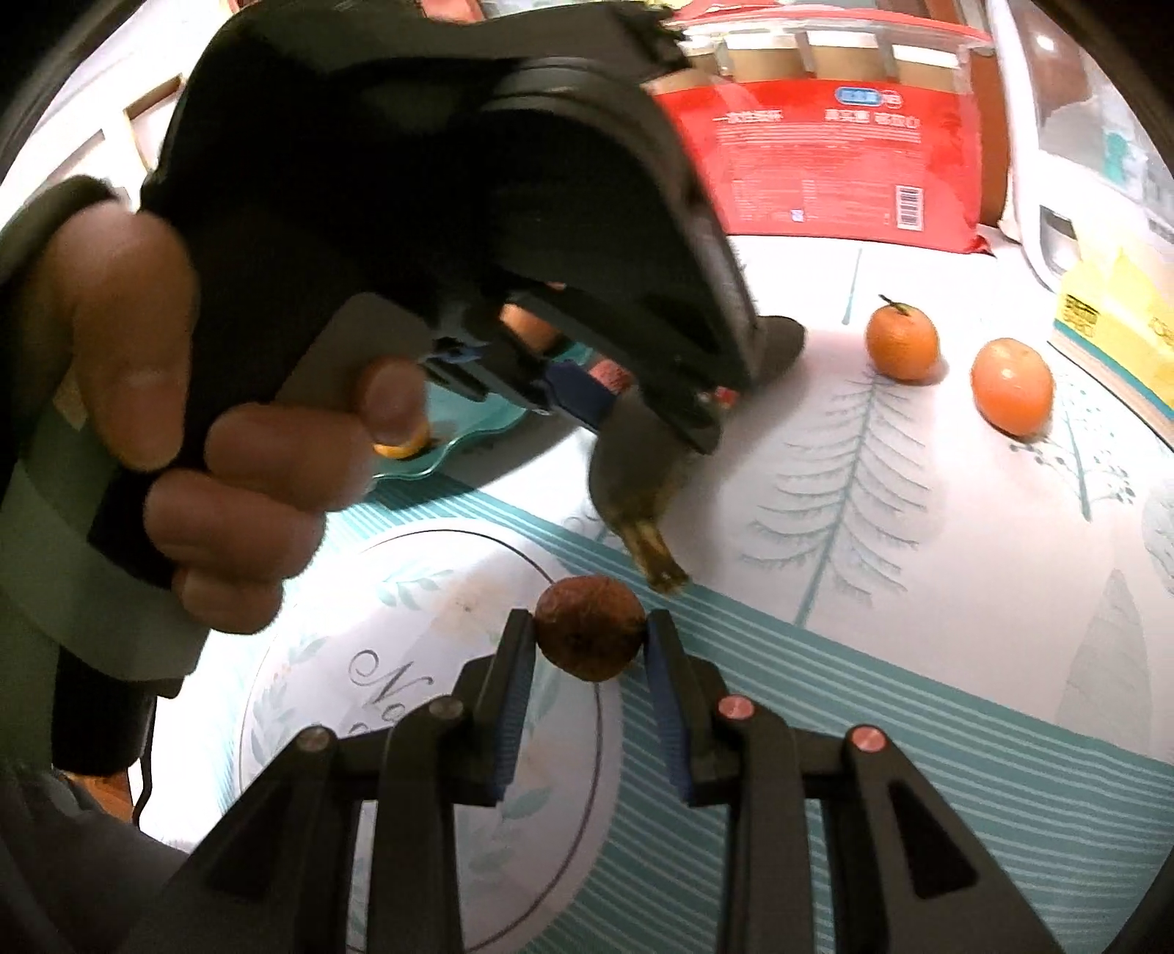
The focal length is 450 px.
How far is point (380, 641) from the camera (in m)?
0.168
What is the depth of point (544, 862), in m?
0.097
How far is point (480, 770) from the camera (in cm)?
6.3
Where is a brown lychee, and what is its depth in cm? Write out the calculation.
Location: (591, 629)
Edges: (539, 597), (638, 652)
Span in the image = sqrt((638 - 539)**2 + (652 - 597)**2) = 113 px
True span ~ 3.0 cm
Depth = focal length * true span / span in the image = 450 * 3.0 / 113 = 11.9 cm
